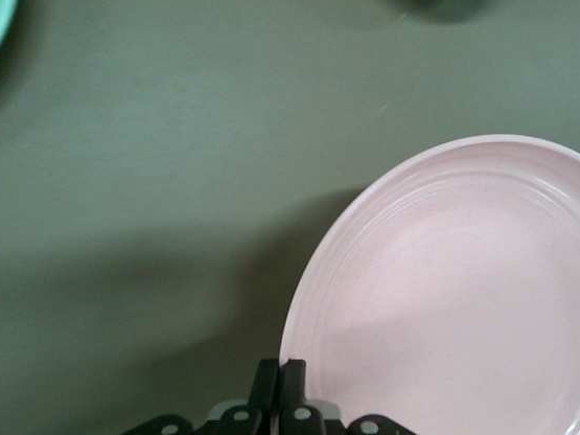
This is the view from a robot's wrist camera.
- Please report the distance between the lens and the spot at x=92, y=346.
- 21.7 centimetres
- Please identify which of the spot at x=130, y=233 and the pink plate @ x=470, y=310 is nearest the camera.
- the pink plate @ x=470, y=310
